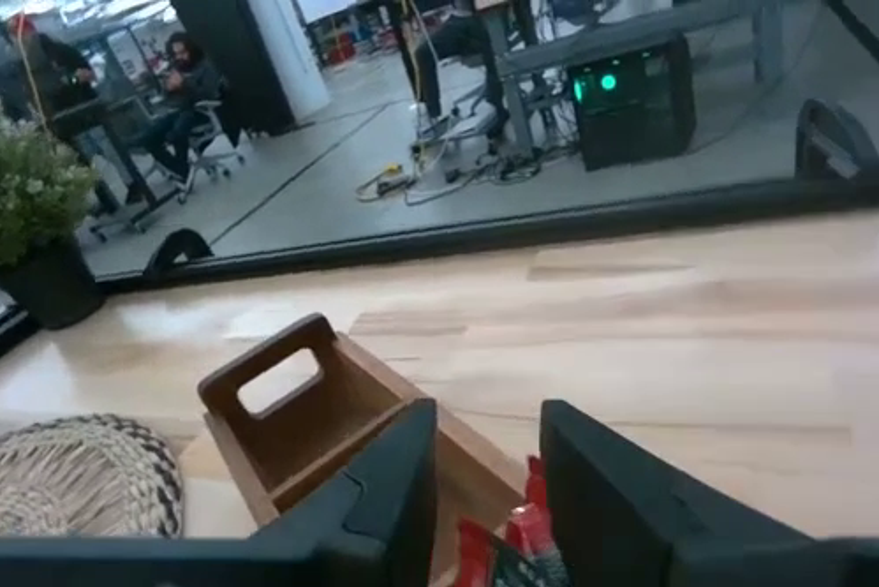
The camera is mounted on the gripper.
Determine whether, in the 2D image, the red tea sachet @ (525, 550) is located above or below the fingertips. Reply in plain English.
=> The red tea sachet @ (525, 550) appears below the fingertips in the 2D image.
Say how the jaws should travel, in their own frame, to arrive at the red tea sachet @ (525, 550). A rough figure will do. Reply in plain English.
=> Measured from the fingertips in the tool frame, the red tea sachet @ (525, 550) lies 0.01 m right, 0.05 m down and 0.02 m forward.
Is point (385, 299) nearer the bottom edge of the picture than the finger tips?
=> No.
